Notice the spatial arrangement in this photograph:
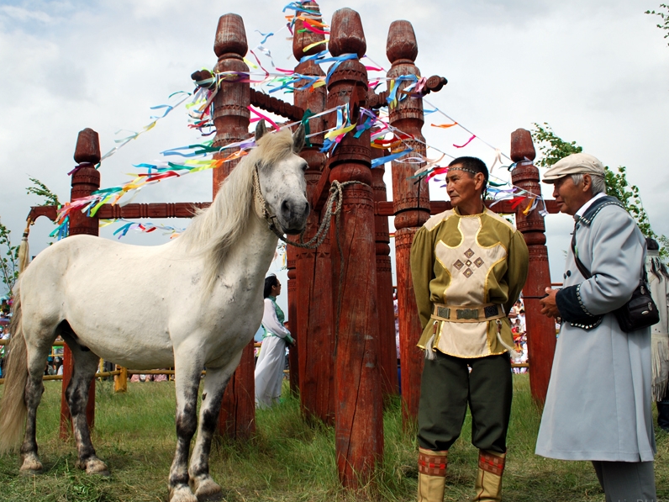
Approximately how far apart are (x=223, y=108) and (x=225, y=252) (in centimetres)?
184

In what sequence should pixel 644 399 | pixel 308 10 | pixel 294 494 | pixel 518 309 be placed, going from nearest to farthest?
pixel 644 399
pixel 294 494
pixel 308 10
pixel 518 309

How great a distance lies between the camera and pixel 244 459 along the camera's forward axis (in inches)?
158

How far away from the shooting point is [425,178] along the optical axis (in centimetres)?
481

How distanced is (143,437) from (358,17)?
414cm

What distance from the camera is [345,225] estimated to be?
3450 mm

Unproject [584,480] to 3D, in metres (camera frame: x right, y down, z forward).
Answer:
(1.72, 1.58, 3.70)

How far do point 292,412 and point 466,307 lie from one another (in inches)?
107

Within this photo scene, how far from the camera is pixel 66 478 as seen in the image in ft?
11.4

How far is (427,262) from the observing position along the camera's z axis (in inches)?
124

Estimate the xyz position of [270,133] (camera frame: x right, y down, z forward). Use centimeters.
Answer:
(-40, -73, 331)

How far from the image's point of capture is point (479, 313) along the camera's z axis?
9.70 ft

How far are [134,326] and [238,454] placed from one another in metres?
1.34

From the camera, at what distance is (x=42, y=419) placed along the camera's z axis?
5916 mm

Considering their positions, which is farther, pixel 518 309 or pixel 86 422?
pixel 518 309

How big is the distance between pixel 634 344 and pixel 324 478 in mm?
1945

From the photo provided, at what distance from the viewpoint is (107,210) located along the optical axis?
498 cm

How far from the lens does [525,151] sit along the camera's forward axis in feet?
18.0

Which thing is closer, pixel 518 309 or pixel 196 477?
pixel 196 477

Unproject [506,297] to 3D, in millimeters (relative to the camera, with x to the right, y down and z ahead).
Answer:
(953, 256, 2980)

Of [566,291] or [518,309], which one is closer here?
[566,291]

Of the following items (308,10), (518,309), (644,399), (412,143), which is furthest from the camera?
(518,309)

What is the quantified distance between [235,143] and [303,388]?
227 cm
